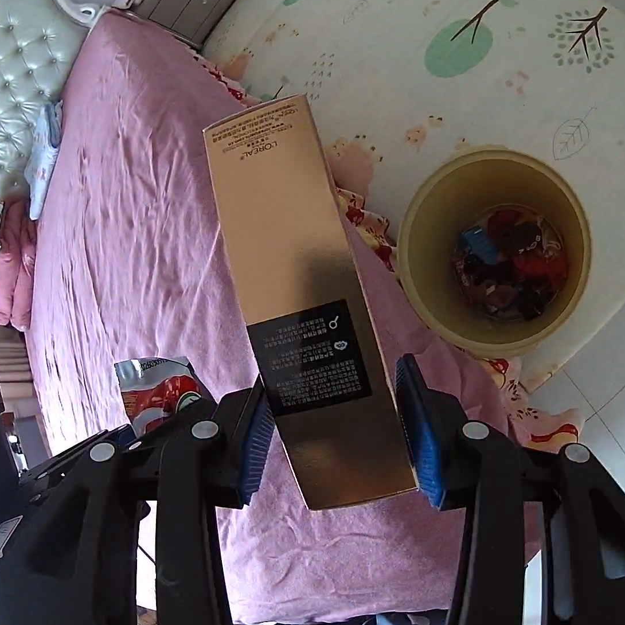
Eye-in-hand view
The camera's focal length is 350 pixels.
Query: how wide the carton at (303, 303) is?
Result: around 3.5 cm
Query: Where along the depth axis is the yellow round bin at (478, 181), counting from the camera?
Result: around 54.1 cm
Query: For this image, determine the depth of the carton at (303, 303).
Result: around 9.8 cm
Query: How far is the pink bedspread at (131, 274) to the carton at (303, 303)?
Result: around 49.3 cm
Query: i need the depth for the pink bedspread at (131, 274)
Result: around 48.1 cm
